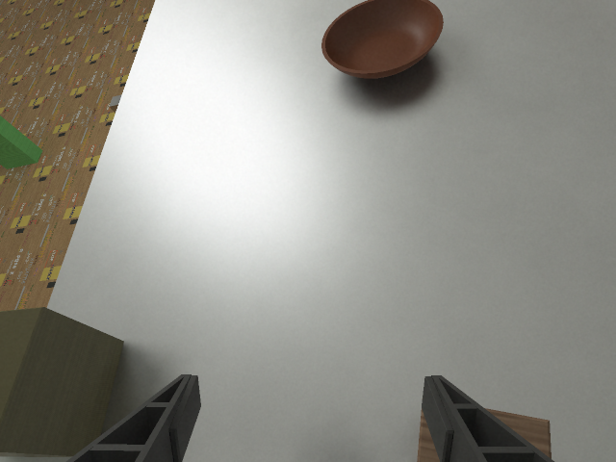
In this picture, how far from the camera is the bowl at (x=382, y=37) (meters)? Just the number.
0.330

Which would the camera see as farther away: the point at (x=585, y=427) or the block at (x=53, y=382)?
block at (x=53, y=382)

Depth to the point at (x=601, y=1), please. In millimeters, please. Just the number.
290

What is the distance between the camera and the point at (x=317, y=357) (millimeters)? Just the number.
217

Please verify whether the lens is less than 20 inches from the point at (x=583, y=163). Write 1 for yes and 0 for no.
1

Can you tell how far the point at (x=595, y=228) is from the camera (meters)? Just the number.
0.211

